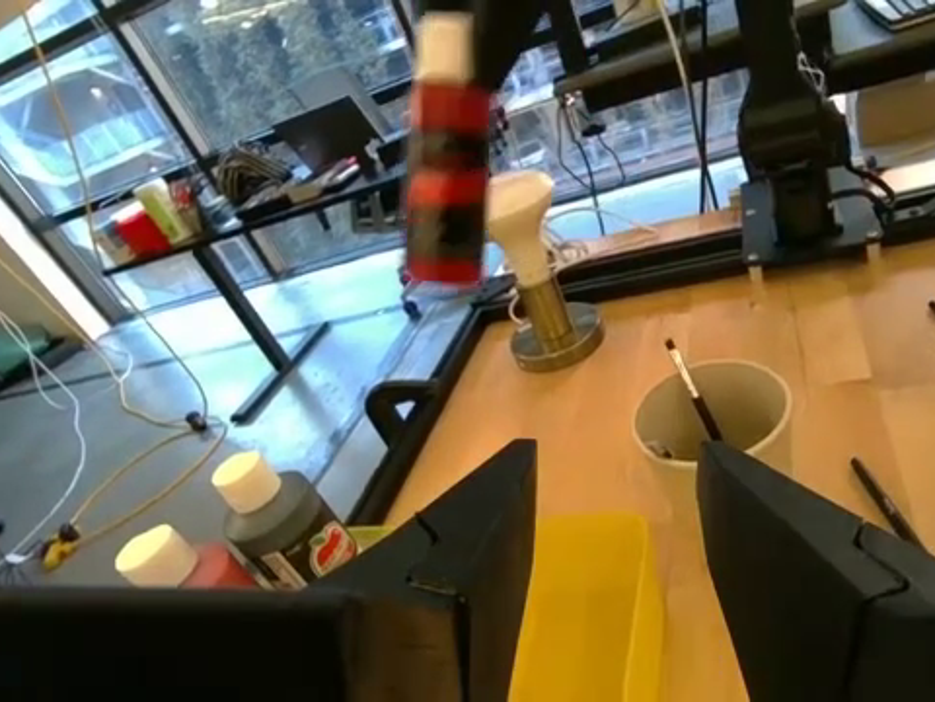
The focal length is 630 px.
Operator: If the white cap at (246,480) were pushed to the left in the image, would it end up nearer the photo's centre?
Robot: no
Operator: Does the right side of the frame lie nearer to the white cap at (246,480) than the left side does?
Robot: no
